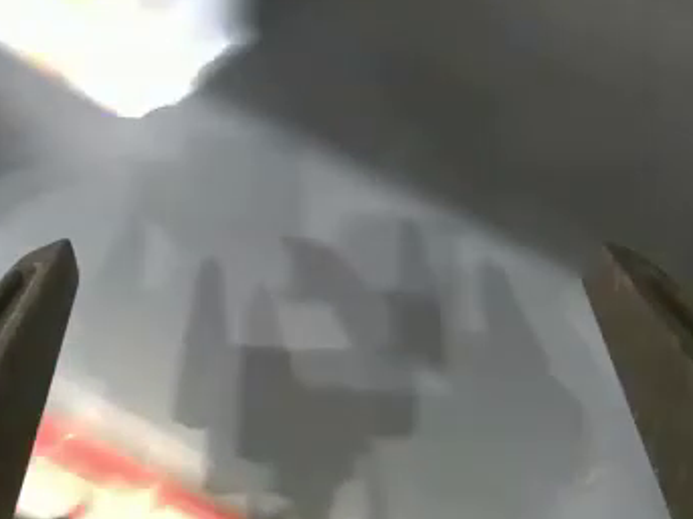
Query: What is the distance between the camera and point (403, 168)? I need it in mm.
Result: 270 mm.
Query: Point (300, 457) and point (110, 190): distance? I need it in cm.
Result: 12.1 cm.
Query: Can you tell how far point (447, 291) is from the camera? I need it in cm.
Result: 25.6 cm.
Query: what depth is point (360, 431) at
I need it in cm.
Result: 23.0 cm.
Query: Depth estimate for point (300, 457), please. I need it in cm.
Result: 22.3 cm.
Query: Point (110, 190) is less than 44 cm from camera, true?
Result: Yes.
